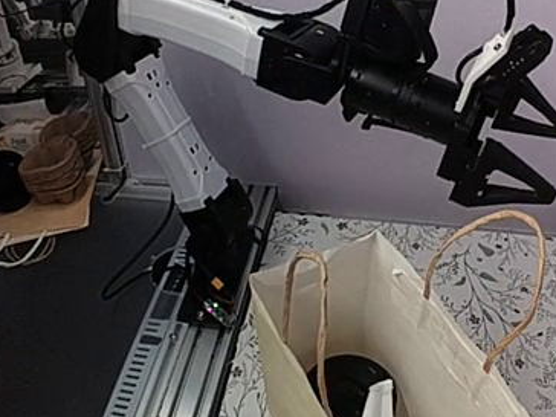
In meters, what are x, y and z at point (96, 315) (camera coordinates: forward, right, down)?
(0.701, -0.259, 0.149)

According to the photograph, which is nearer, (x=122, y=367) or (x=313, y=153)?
(x=122, y=367)

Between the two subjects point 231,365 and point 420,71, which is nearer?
point 420,71

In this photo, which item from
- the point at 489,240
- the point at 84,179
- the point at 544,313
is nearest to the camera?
the point at 544,313

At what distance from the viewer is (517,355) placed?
24.20 inches

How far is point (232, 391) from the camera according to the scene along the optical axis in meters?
0.600

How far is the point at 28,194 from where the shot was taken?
891mm

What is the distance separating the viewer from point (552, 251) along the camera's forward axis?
2.507ft

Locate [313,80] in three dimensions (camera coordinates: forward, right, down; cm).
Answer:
(45.1, 3.1, -11.3)

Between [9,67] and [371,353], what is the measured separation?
4.204ft

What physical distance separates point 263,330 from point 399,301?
11.4 centimetres

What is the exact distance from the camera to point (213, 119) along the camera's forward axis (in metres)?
0.864

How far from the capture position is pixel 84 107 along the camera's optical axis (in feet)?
3.264

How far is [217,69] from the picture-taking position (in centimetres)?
80.3

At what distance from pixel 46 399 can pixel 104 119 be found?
47.9 cm

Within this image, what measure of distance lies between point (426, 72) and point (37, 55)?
4.245 feet

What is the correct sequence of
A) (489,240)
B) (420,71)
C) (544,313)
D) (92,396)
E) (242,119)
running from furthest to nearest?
(242,119)
(489,240)
(544,313)
(92,396)
(420,71)

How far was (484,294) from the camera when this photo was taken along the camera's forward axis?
70.2 centimetres

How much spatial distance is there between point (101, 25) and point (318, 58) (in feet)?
0.832

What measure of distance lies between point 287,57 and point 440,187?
0.495 meters

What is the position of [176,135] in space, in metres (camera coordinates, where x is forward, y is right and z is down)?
(0.611, -0.122, -0.087)

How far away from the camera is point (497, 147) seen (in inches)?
14.74

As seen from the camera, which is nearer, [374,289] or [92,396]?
[374,289]
